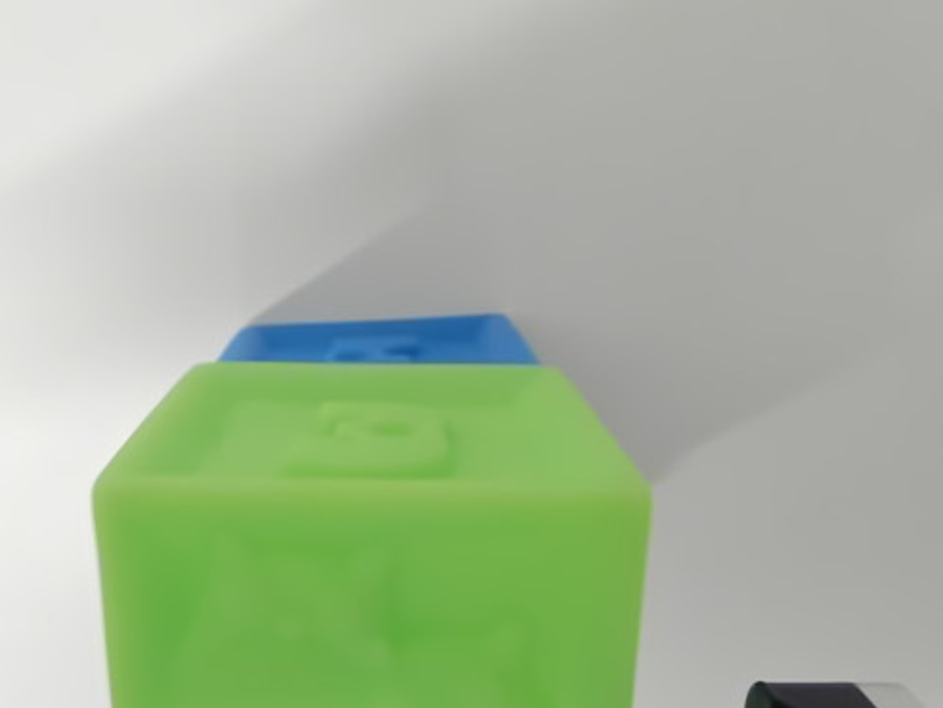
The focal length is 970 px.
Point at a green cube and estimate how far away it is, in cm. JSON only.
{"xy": [373, 569], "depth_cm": 9.7}
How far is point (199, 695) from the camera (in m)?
0.101
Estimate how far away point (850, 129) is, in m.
0.183
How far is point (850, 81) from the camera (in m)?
0.181
